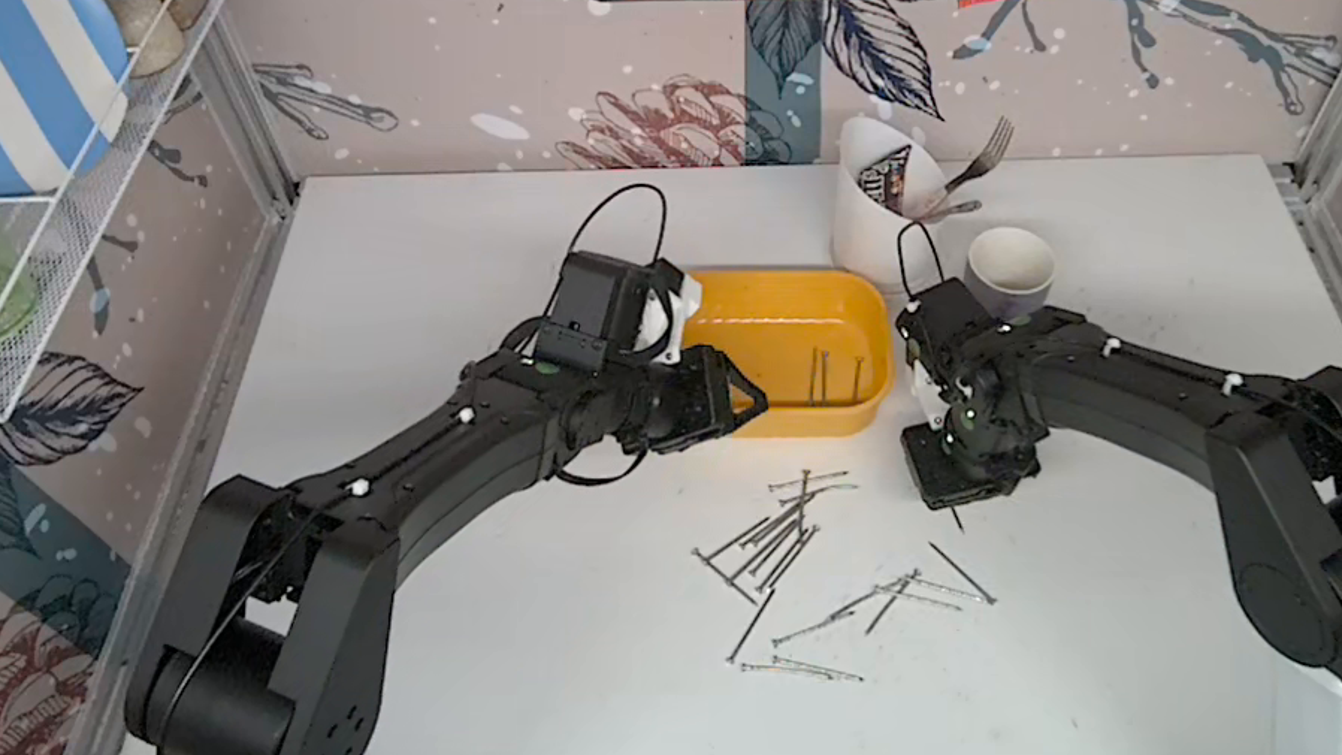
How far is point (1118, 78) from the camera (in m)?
1.210
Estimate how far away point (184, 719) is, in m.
0.471
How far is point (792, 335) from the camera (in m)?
1.081
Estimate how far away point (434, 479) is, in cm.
55.6
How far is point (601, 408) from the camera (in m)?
0.719
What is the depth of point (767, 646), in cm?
89.7
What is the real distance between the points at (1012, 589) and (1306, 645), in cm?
41.4
